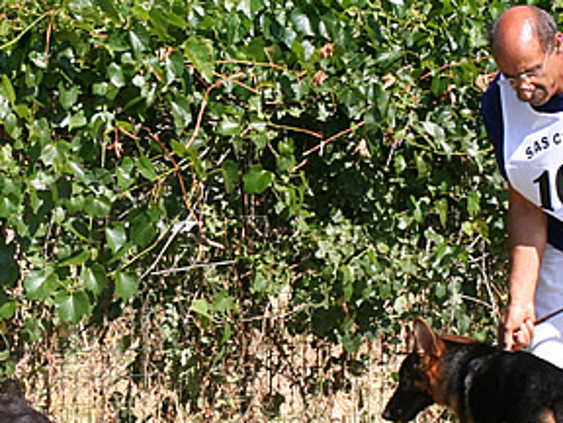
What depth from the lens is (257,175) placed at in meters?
15.9

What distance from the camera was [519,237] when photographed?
44.2ft

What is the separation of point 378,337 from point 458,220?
86 cm

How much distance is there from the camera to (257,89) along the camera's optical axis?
15.9 meters

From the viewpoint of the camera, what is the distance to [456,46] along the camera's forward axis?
16.4m

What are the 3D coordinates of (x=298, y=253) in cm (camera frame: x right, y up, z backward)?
(10, -25, -1694)

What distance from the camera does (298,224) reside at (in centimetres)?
1652

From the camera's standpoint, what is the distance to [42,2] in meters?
14.7

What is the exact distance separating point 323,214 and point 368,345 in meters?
0.94

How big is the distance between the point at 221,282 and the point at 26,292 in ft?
6.06

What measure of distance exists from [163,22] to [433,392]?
7.91 ft

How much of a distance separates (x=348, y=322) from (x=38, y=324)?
2184 millimetres

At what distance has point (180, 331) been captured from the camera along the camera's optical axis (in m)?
16.8

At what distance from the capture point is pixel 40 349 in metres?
16.1

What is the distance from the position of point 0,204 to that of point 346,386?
3704 mm

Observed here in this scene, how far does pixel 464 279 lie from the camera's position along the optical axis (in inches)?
694

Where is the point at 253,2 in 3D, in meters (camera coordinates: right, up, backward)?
(-0.15, 1.13, -15.71)

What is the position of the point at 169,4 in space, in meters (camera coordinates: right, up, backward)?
(-0.59, 1.08, -15.14)
